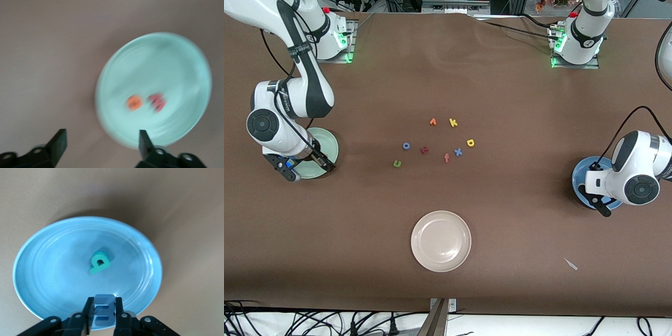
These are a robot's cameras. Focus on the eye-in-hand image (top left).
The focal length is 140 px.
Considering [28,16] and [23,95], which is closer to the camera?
[28,16]

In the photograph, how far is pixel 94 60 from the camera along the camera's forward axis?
23.0cm

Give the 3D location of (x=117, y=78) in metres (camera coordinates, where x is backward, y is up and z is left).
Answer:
(-0.235, 0.012, -0.009)

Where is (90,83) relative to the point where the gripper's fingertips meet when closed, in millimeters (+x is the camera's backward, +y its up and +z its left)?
(-73, 62, 28)

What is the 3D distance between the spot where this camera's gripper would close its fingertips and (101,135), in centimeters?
10.2

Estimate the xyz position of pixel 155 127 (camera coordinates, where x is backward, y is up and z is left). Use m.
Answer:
(-0.263, -0.083, -0.084)

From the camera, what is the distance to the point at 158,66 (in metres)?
0.240

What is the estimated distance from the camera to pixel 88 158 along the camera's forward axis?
0.869 feet

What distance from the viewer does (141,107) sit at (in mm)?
252

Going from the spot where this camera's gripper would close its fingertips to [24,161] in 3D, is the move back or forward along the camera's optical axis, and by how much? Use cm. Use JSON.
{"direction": "back", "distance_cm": 6.1}

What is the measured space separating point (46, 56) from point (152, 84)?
18.9 cm

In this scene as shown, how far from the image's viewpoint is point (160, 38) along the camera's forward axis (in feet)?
0.706

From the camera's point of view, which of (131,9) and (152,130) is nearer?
(131,9)

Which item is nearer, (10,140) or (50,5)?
(50,5)

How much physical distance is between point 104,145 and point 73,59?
172 millimetres

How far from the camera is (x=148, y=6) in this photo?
0.223 metres

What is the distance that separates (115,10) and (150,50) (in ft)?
0.287

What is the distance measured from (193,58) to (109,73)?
5.80 inches

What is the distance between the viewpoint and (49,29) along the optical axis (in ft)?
0.696

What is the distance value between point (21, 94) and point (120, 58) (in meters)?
0.177

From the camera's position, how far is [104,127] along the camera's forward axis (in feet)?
0.840

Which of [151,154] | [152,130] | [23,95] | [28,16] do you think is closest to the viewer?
[151,154]

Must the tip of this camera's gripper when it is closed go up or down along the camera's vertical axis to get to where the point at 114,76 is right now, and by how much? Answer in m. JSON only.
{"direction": "up", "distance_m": 0.074}

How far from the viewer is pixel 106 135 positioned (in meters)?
0.260

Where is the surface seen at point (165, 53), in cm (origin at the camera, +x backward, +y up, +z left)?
(-23.5, 5.4, -9.1)

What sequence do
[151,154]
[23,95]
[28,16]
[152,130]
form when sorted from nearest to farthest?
[151,154], [28,16], [23,95], [152,130]
